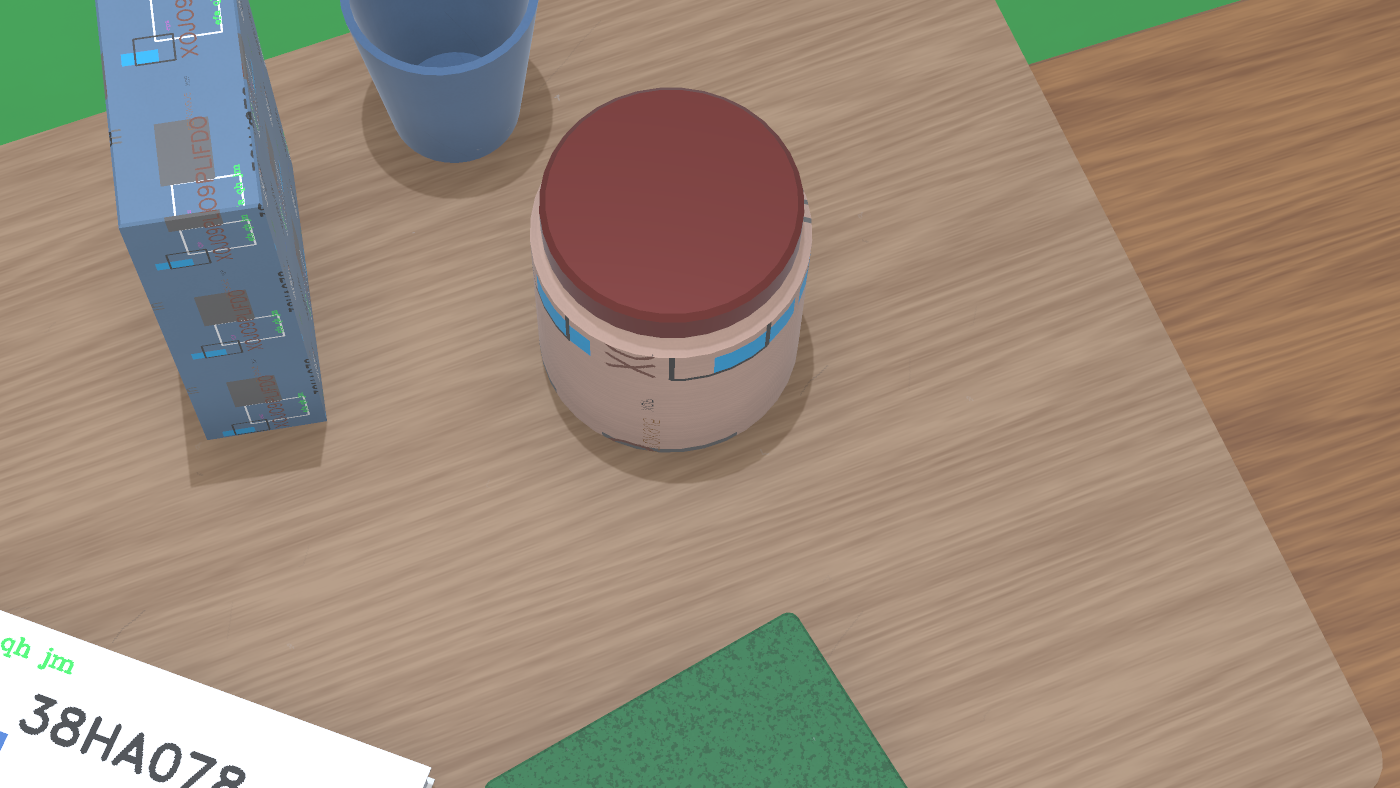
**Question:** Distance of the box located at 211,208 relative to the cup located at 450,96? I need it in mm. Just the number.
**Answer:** 146

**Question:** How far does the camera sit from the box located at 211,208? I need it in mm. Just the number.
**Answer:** 700

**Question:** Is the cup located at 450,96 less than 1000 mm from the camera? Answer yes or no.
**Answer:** yes

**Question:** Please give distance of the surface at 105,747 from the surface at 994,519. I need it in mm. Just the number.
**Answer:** 296

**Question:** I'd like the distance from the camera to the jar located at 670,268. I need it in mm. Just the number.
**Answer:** 756

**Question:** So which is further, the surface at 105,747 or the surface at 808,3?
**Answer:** surface at 808,3

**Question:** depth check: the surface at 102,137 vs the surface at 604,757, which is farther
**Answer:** surface at 102,137

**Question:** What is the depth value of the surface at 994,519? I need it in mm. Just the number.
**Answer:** 835

